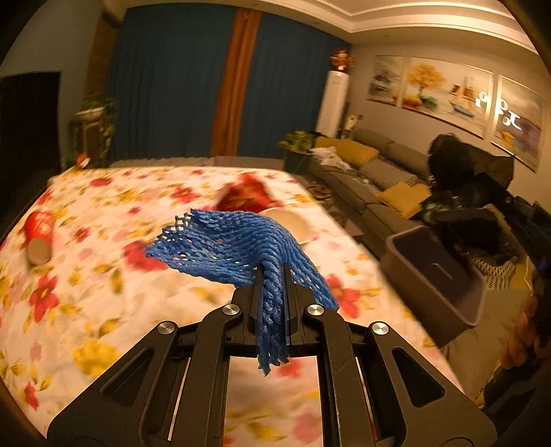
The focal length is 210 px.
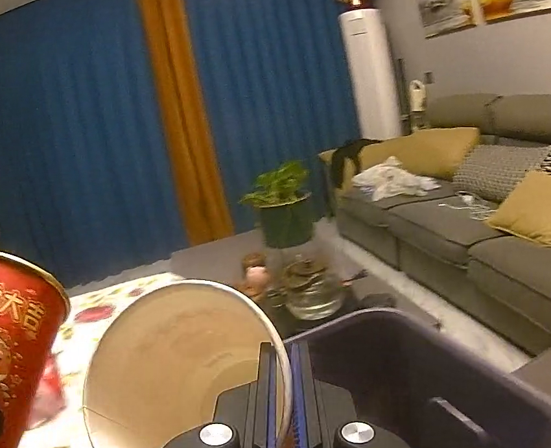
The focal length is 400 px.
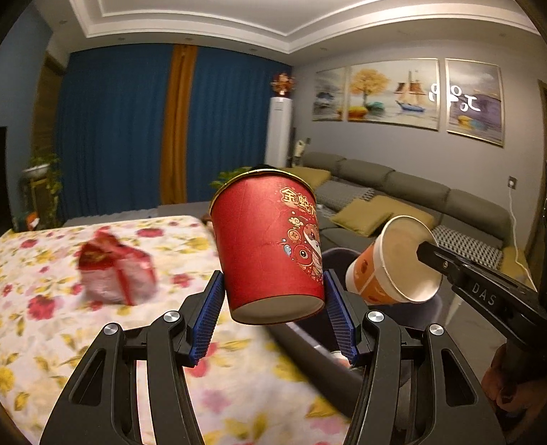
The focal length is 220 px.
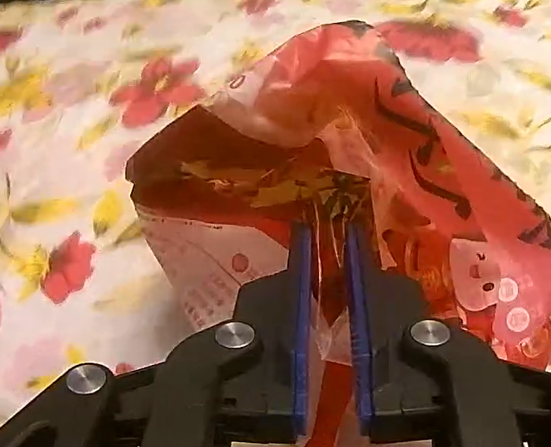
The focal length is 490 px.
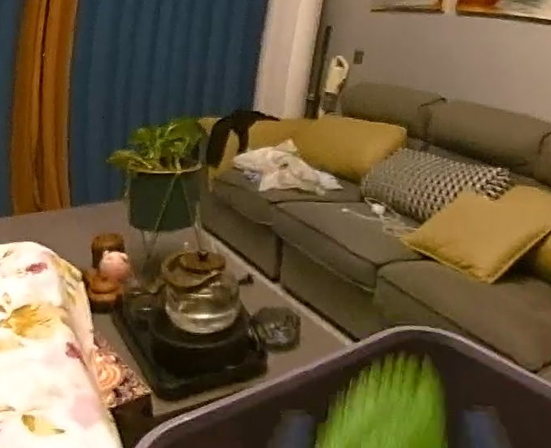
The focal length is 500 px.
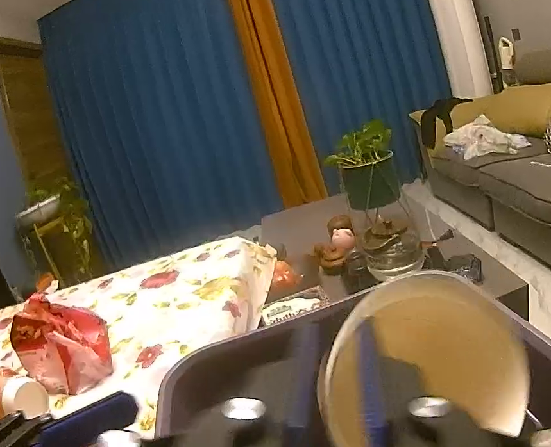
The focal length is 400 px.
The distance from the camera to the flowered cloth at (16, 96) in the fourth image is 0.334 m.
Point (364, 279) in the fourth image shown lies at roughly 0.097 m from the camera.
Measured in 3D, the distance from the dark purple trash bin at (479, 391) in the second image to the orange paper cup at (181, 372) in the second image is 0.219 m.
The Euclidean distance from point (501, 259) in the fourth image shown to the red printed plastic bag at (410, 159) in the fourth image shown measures 0.036 m.
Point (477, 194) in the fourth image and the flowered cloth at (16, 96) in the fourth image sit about 0.344 m from each other.
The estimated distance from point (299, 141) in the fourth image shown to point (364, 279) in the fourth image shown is 0.043 m.
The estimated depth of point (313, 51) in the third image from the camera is 2.358 m.
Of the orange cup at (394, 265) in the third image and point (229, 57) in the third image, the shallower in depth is the orange cup at (394, 265) in the third image.
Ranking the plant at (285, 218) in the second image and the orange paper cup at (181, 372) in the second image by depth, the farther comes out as the plant.
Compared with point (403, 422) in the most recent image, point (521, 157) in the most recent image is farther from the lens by 1.616 m.
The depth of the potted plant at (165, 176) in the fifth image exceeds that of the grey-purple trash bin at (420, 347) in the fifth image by 0.858 m.
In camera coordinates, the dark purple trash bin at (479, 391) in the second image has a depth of 0.242 m.
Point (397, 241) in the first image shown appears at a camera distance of 0.340 m.
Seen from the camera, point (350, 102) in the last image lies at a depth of 3.014 m.
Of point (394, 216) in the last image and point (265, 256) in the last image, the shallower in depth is point (265, 256) in the last image.
